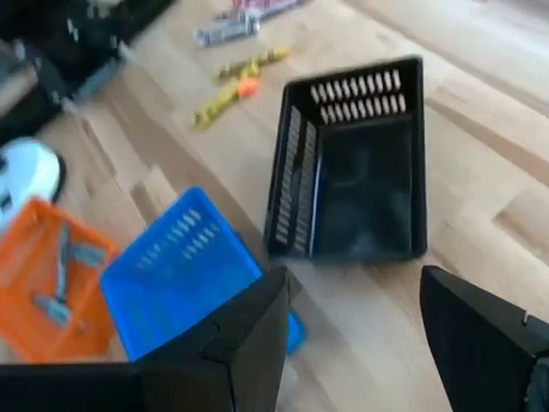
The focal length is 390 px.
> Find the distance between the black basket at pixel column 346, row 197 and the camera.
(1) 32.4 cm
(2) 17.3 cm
1
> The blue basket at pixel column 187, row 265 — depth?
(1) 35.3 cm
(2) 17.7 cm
1
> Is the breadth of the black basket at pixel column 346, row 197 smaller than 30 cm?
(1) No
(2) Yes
2
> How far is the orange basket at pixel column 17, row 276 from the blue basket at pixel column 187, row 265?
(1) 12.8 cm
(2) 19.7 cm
2
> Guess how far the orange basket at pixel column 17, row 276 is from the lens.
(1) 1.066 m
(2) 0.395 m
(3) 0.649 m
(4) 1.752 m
2
